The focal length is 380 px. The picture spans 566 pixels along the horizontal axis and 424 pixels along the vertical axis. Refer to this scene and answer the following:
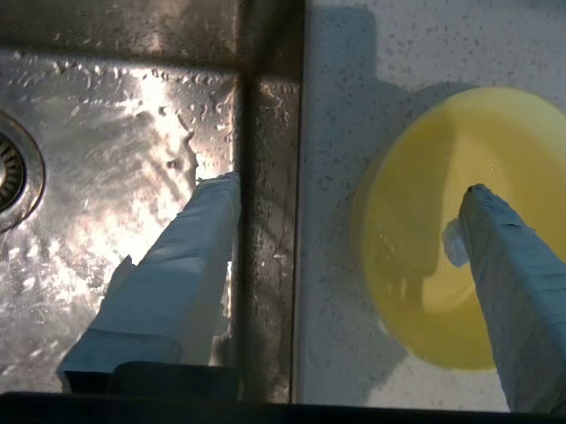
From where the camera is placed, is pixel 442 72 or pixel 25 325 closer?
pixel 442 72

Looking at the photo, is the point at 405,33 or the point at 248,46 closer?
the point at 405,33

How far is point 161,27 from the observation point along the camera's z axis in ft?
1.003

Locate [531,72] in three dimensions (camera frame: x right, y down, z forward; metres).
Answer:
(0.144, -0.081, 0.207)

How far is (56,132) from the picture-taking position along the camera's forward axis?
0.384 metres

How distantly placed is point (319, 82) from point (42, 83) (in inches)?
12.36

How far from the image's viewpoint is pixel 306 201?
19.6 cm

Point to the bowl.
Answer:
[525, 153]

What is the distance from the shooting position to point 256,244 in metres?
0.337

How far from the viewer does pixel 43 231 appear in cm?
38.8

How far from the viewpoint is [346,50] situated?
0.192 m

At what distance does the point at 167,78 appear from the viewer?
392 millimetres

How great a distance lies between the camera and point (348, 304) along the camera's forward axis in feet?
0.665

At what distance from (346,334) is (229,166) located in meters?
0.249

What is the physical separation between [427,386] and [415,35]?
0.198 meters

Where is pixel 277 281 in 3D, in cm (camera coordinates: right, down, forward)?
(-0.3, 4.4, 24.1)

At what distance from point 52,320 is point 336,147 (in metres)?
0.354
